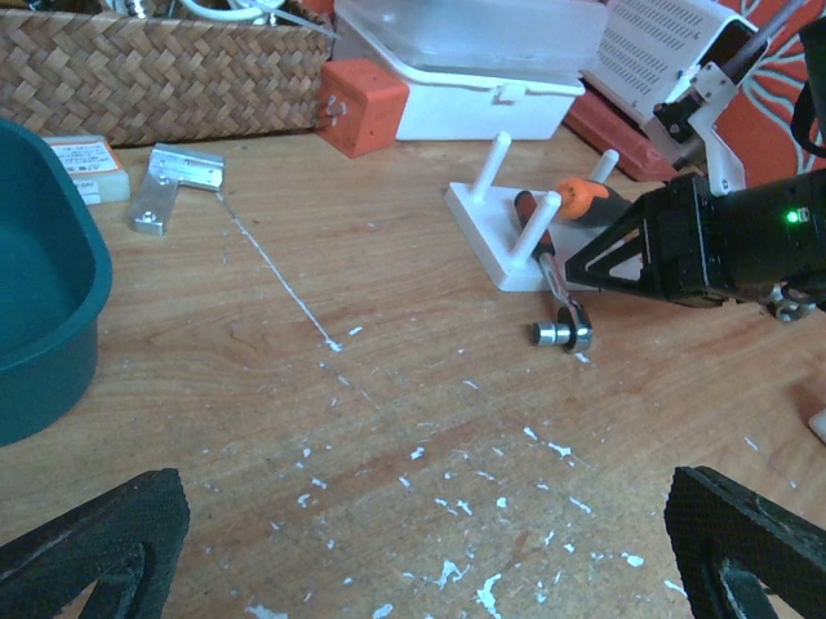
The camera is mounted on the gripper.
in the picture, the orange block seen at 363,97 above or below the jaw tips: Above
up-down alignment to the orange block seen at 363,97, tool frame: Up 0.056 m
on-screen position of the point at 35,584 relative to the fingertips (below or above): Below
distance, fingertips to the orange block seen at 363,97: 0.375 m
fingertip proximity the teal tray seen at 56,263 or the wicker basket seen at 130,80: The teal tray
